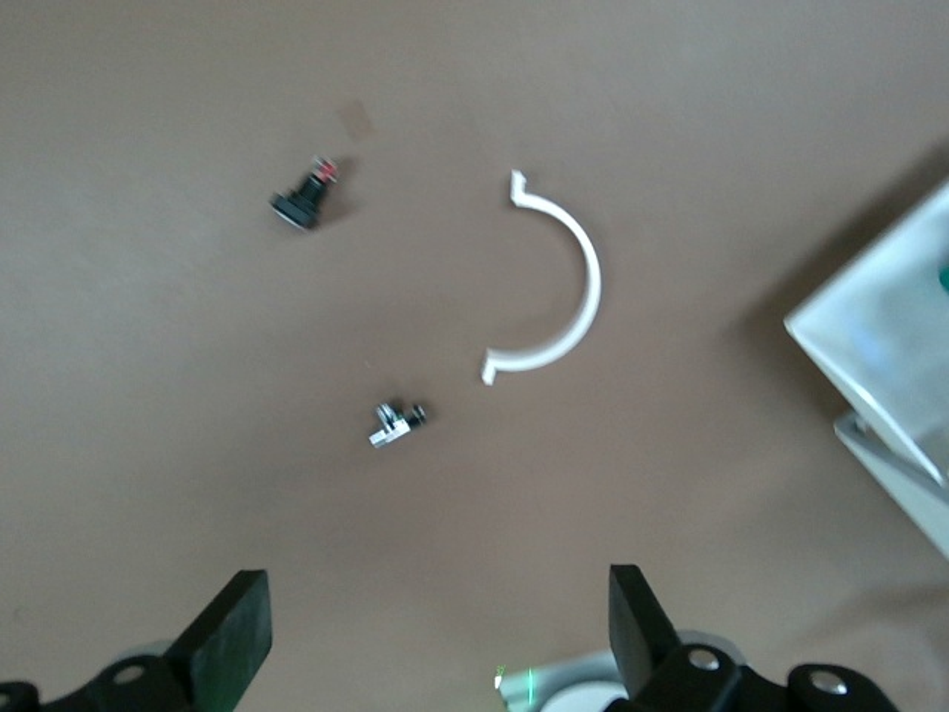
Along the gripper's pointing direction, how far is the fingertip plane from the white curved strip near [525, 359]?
39.0 cm
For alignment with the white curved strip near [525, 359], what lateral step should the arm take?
right: 5.4 cm
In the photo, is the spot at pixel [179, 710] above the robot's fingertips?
no
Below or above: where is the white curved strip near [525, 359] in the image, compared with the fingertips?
above
